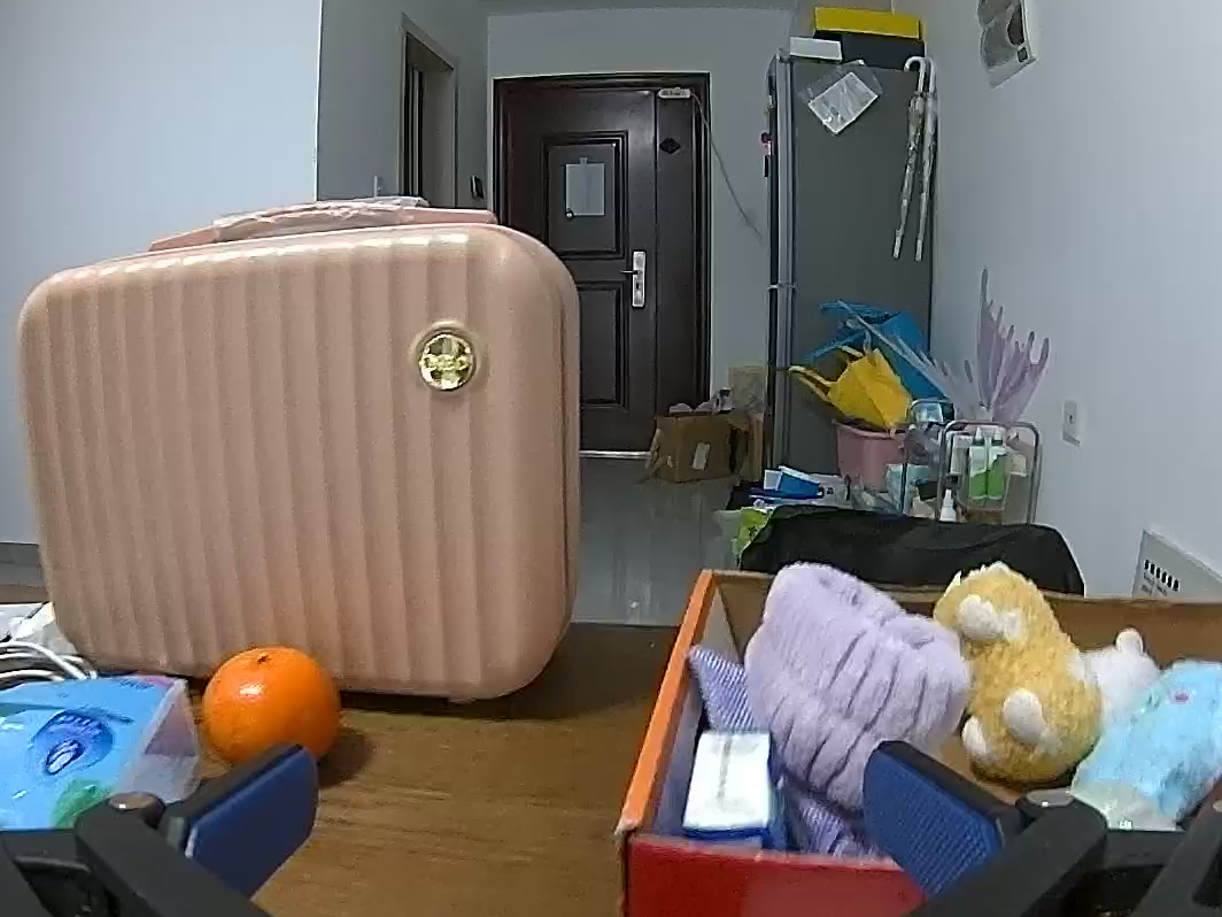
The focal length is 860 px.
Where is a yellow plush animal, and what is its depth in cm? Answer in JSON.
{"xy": [1034, 704], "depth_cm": 31.9}
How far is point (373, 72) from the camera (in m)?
2.737
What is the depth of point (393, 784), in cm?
36.1
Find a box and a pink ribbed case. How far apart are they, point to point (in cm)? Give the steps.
Box: at (689, 446), depth ≈ 412.1 cm
Pink ribbed case: at (249, 467), depth ≈ 38.9 cm
Gap in the image plane ≈ 75.1 cm
Depth gap = 412.1 − 38.9 = 373.2 cm
Distance = √(gap in the image plane² + depth gap²) = √(75.1² + 373.2²) = 380.7 cm
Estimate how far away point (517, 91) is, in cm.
424.4
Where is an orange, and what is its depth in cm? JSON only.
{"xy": [268, 694], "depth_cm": 34.7}
